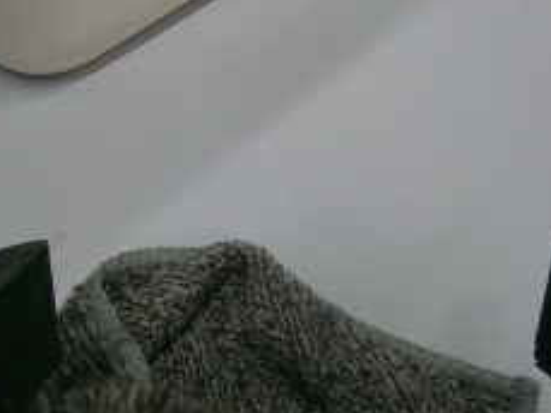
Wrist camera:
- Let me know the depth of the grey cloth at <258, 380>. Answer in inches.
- 5.0in
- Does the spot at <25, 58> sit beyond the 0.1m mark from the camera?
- yes
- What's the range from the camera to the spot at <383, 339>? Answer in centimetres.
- 13.3cm
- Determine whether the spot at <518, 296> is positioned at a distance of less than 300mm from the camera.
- yes
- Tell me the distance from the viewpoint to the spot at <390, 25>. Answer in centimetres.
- 24.5cm
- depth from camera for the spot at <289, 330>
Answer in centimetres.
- 12.5cm
